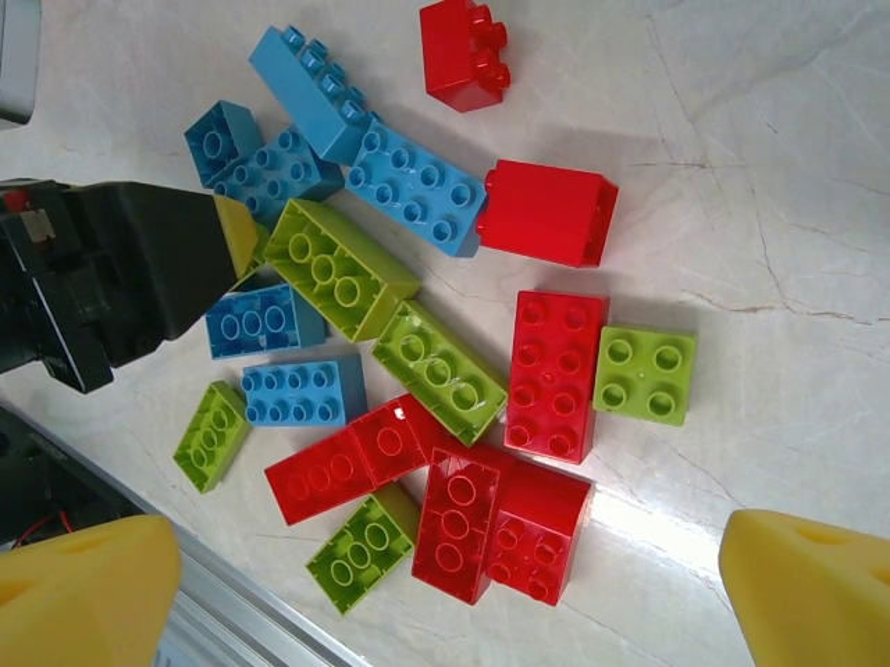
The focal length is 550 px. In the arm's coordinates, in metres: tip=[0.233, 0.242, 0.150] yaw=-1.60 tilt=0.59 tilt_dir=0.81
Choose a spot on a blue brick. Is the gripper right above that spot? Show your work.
Blue brick: pixel (409, 184)
Where the gripper would land: (593, 406)
Offset right in the image ≈ -0.077 m
Offset up in the image ≈ 0.088 m
Image right, in the arm's axes = (cos(yaw), sin(yaw)) = (cos(-1.60), sin(-1.60)) = (-0.029, -1.000)
Image up, in the arm's axes = (-sin(yaw), cos(yaw)) = (1.000, -0.029)
Move = offset right × image right + offset up × image up = -0.077 × (-0.029, -1.000) + 0.088 × (1.000, -0.029) = (0.090, 0.074) m
Target = tip + move = (0.233, 0.242) + (0.090, 0.074) = (0.323, 0.316) m
Distance to move = √(0.090² + 0.074²) = 0.117 m
Lined up (within 0.02 m)? 0.117 ≥ 0.02, so no
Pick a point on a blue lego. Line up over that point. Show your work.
Blue lego: pixel (224, 138)
Where the gripper would land: (593, 406)
Offset right in the image ≈ -0.181 m
Offset up in the image ≈ 0.121 m
Image right, in the arm's axes = (cos(yaw), sin(yaw)) = (cos(-1.60), sin(-1.60)) = (-0.029, -1.000)
Image up, in the arm's axes = (-sin(yaw), cos(yaw)) = (1.000, -0.029)
Move = offset right × image right + offset up × image up = -0.181 × (-0.029, -1.000) + 0.121 × (1.000, -0.029) = (0.126, 0.177) m
Target = tip + move = (0.233, 0.242) + (0.126, 0.177) = (0.359, 0.419) m
Distance to move = √(0.126² + 0.177²) = 0.217 m
Lined up before the move (within 0.02 m)? 0.217 ≥ 0.02, so no
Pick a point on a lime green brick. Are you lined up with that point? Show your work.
Lime green brick: pixel (331, 263)
Where the gripper would land: (593, 406)
Offset right in the image ≈ -0.107 m
Offset up in the image ≈ 0.055 m
Image right, in the arm's axes = (cos(yaw), sin(yaw)) = (cos(-1.60), sin(-1.60)) = (-0.029, -1.000)
Image up, in the arm's axes = (-sin(yaw), cos(yaw)) = (1.000, -0.029)
Move = offset right × image right + offset up × image up = -0.107 × (-0.029, -1.000) + 0.055 × (1.000, -0.029) = (0.058, 0.105) m
Target = tip + move = (0.233, 0.242) + (0.058, 0.105) = (0.291, 0.347) m
Distance to move = √(0.058² + 0.105²) = 0.120 m
Lined up (within 0.02 m)? 0.120 ≥ 0.02, so no
